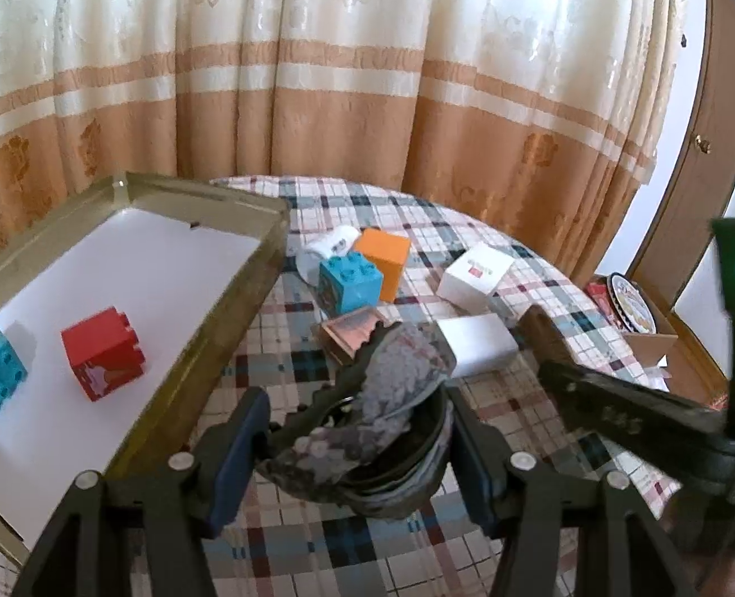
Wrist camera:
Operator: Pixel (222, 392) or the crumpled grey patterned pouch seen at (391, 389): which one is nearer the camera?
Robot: the crumpled grey patterned pouch seen at (391, 389)
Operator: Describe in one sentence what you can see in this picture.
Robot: A black gripper holds a crumpled grey and dark object above a round table with a plaid cover, where several small coloured and white blocks lie beside a shallow tray containing a red block and part of a blue one, with curtains behind.
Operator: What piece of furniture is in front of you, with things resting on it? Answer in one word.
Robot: Table
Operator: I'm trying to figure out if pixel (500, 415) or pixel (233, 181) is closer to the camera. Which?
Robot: pixel (500, 415)
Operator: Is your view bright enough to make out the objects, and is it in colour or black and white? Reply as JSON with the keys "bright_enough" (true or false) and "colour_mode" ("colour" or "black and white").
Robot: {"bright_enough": true, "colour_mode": "colour"}
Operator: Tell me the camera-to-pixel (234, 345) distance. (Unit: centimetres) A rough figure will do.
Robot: 20 cm
